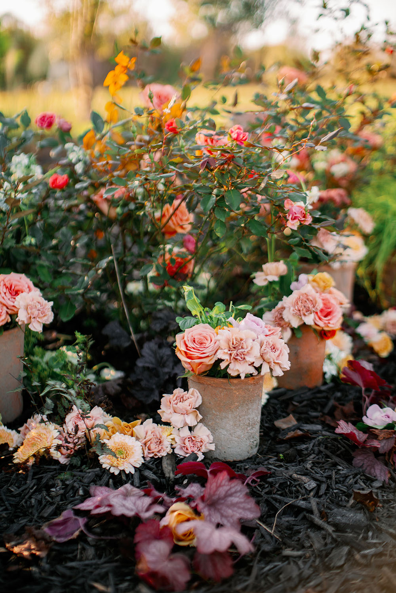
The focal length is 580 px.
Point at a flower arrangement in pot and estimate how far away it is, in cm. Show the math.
Location: (229, 370)
Endpoints: (218, 302), (243, 457)
Apparent size = √((243 - 218)² + (457 - 302)²) = 157 px
Actual size ≈ 23.0 cm
Depth = focal length × actual size / apparent size = 580 × 23.0 / 157 = 85.0 cm
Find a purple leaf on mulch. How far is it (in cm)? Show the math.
Location: (120, 501)
Endpoints: (77, 505), (164, 508)
Apparent size = √((164 - 77)² + (508 - 505)²) = 87 px
Actual size ≈ 11.0 cm
Depth = focal length × actual size / apparent size = 580 × 11.0 / 87 = 73.3 cm
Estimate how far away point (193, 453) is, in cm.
84.4
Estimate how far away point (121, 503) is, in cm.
71.7
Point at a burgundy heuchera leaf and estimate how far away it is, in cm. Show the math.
Location: (227, 501)
Endpoints: (204, 491), (259, 516)
Apparent size = √((259 - 204)² + (516 - 491)²) = 60 px
Actual size ≈ 7.2 cm
Depth = focal length × actual size / apparent size = 580 × 7.2 / 60 = 69.6 cm
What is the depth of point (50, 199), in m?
1.146
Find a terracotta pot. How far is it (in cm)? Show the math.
Location: (231, 414)
Endpoints: (222, 379), (240, 459)
Apparent size = √((240 - 222)² + (459 - 379)²) = 82 px
Actual size ≈ 12.2 cm
Depth = focal length × actual size / apparent size = 580 × 12.2 / 82 = 86.3 cm
